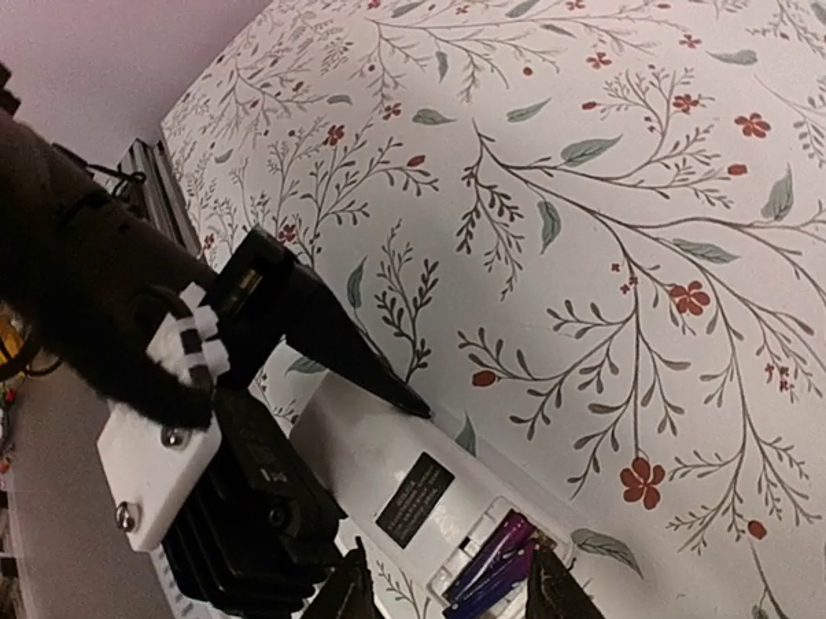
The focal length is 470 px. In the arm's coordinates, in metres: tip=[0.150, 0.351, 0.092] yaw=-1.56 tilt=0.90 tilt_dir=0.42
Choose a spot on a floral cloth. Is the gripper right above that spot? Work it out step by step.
Floral cloth: pixel (590, 213)
Spot straight below the gripper: (539, 535)
Error right in the picture ≈ 0.032 m
Error up in the picture ≈ 0.132 m
Picture right, in the arm's axes = (cos(yaw), sin(yaw)) = (cos(-1.56), sin(-1.56)) = (0.011, -1.000)
Picture up, in the arm's axes = (-sin(yaw), cos(yaw)) = (1.000, 0.011)
Move = error right * picture right + error up * picture up = 0.032 * (0.011, -1.000) + 0.132 * (1.000, 0.011) = (0.132, -0.031) m
New position = tip + move = (0.150, 0.351) + (0.132, -0.031) = (0.282, 0.320) m
Length of the move = sqrt(0.132^2 + (-0.031)^2) = 0.136 m
Lined up (within 0.02 m)? 0.136 >= 0.02, so no
